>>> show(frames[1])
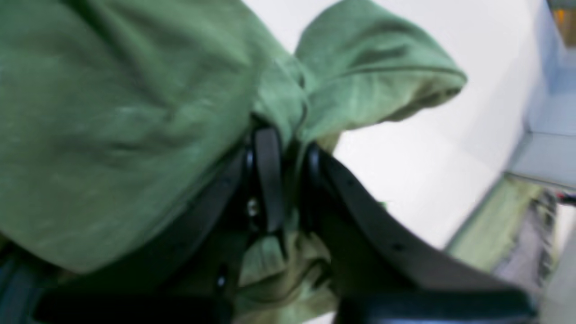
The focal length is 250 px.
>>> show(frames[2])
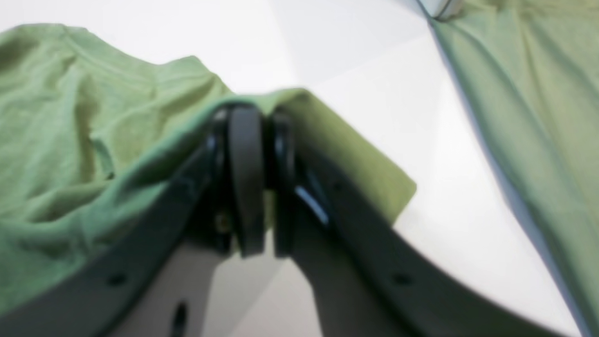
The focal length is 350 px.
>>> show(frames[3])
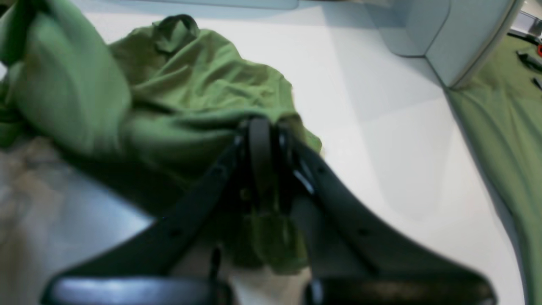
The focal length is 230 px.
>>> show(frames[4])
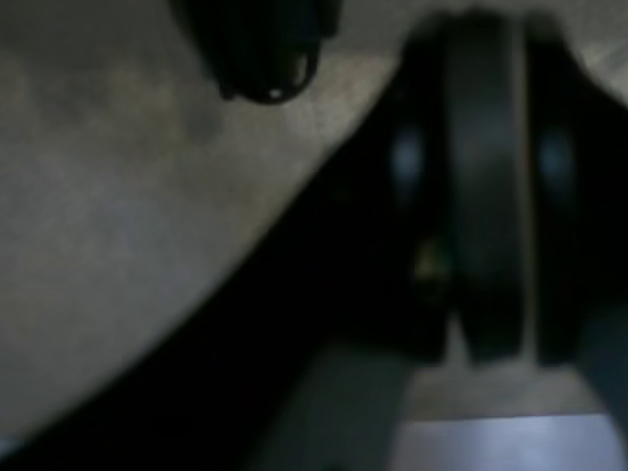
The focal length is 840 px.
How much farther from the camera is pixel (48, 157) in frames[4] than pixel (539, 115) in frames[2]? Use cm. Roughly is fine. 46 centimetres
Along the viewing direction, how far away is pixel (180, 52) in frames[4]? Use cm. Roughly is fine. 70 centimetres
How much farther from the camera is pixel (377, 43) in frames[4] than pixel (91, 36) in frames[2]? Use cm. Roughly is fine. 39 centimetres
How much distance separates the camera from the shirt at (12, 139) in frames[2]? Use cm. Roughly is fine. 23 centimetres
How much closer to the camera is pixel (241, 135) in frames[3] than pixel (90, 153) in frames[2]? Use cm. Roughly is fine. 13 centimetres
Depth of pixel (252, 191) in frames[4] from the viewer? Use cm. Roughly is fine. 81 centimetres
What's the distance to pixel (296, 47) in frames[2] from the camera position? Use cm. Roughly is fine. 35 centimetres
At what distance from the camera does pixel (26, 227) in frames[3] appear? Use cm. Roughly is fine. 23 centimetres
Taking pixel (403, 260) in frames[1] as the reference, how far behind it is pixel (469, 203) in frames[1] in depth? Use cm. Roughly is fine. 38 centimetres
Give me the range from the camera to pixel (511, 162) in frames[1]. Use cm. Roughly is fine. 46 centimetres
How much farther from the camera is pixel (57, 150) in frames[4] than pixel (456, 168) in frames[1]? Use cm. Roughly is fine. 40 centimetres
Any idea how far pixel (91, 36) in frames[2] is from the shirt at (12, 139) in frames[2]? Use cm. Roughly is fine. 11 centimetres
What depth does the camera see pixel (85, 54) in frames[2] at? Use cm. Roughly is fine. 27 centimetres
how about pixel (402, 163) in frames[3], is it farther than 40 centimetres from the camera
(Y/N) N
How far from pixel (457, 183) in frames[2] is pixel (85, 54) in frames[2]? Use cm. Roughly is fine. 32 centimetres
